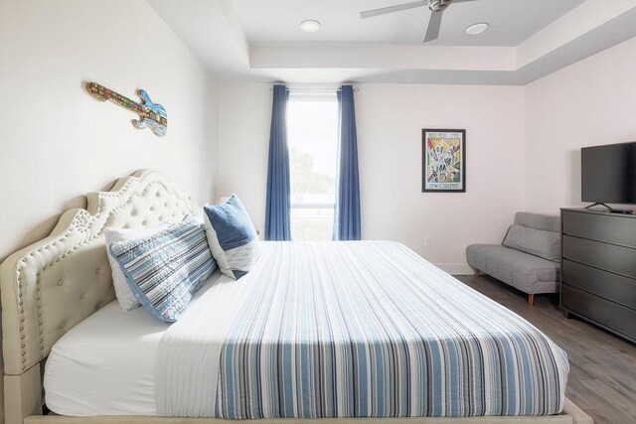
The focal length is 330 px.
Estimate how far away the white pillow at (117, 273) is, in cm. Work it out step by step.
Opposite edges: (130, 228), (130, 310)
Actual span: about 35.4 cm
Span in the image = 310 - 228 = 82 px
Distance = focal length * actual span / span in the image = 330 * 35.4 / 82 = 142.5 cm
